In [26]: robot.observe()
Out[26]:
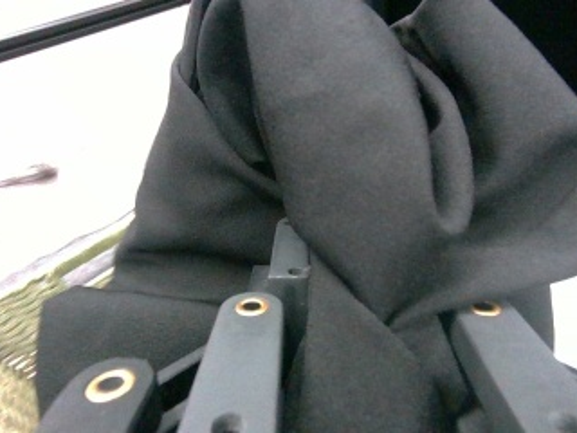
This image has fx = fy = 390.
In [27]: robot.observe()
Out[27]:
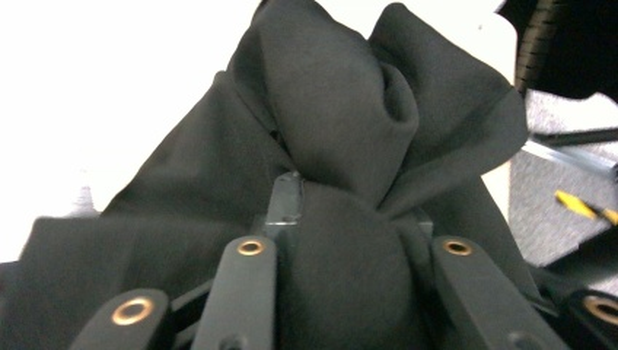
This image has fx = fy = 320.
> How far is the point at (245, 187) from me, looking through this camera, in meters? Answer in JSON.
{"result_m": 0.120}
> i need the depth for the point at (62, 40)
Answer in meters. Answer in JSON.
{"result_m": 0.228}
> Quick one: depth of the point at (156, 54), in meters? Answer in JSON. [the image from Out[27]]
{"result_m": 0.236}
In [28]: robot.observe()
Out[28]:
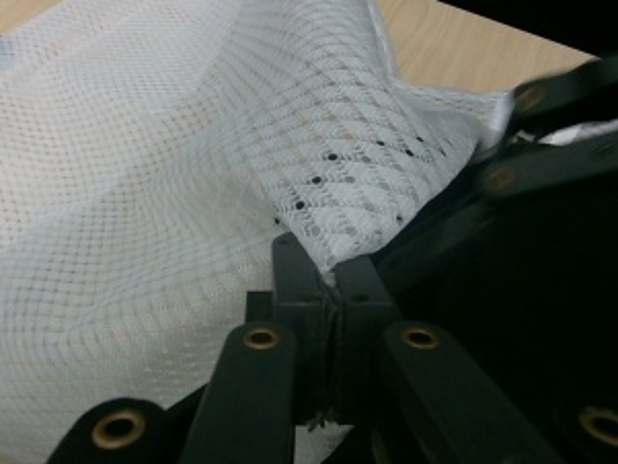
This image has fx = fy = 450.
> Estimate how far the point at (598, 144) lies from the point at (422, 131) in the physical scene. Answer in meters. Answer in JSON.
{"result_m": 0.050}
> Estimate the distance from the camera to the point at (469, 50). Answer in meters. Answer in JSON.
{"result_m": 0.374}
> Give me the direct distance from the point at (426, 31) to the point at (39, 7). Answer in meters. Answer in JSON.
{"result_m": 0.317}
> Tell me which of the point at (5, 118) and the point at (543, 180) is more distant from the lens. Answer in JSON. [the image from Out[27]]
{"result": "point at (543, 180)"}
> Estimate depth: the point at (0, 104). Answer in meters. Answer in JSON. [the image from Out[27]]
{"result_m": 0.192}
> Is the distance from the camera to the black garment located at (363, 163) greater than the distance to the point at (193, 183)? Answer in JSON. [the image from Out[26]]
{"result": false}
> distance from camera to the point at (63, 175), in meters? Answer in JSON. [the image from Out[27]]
{"result_m": 0.179}
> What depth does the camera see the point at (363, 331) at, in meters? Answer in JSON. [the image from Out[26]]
{"result_m": 0.067}
